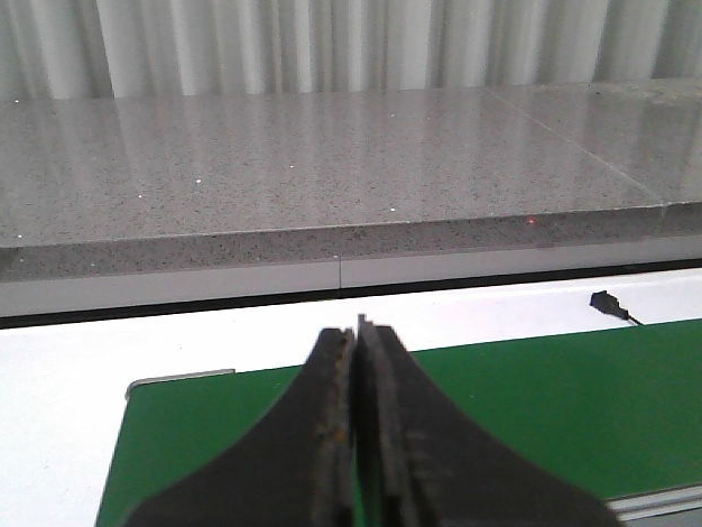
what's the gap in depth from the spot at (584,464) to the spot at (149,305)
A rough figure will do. Looks like 26 cm.
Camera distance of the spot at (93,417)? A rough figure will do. I'd say 48 cm.
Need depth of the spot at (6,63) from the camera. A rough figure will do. 102 cm from the camera.
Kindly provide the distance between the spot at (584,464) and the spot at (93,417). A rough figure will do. About 39 cm.
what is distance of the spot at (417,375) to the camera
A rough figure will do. Roughly 10 cm from the viewpoint.
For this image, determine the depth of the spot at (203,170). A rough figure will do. Its depth is about 73 cm.
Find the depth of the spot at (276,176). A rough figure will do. Approximately 71 cm.
